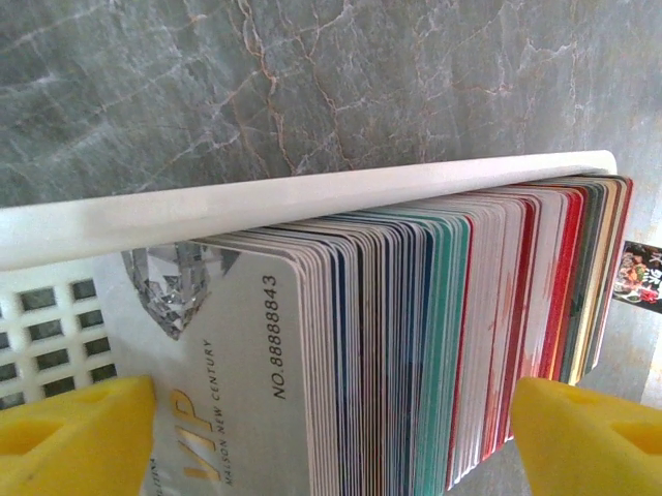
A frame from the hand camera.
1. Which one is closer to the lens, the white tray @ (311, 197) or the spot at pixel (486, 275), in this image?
white tray @ (311, 197)
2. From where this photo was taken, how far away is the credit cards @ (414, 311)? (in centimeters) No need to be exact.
9
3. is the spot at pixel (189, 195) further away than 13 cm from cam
No
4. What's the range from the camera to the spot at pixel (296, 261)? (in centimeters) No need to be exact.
6
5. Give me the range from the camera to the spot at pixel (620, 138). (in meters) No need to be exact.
0.26
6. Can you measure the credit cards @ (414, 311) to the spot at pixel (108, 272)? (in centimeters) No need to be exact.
7
